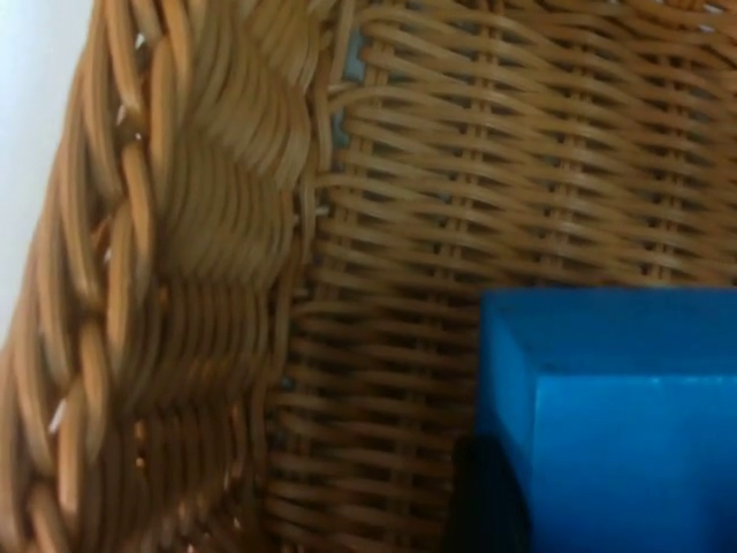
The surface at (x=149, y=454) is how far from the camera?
About 10.7 centimetres.
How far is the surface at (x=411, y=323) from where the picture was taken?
It's roughly 15.0 centimetres from the lens.
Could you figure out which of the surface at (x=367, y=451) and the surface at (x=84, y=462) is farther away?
The surface at (x=367, y=451) is farther.
